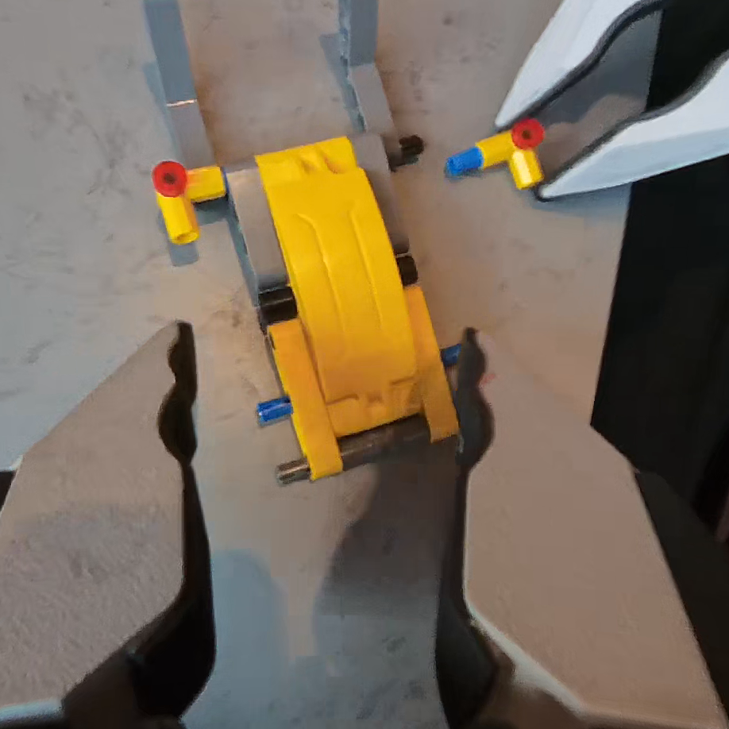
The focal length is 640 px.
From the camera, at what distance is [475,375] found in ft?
0.381

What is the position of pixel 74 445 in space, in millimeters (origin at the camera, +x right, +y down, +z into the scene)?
(-44, 12, 93)

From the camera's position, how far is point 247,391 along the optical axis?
0.161 meters

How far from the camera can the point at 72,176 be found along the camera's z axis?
0.158 meters

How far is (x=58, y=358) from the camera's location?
0.495 ft

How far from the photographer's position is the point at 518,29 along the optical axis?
19.3cm

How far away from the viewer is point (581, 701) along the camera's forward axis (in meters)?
0.063

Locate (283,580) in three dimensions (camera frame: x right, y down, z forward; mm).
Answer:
(-21, 54, 156)

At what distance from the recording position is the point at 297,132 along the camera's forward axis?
0.173 metres

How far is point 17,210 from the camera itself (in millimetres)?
154

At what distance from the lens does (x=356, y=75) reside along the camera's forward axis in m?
0.172
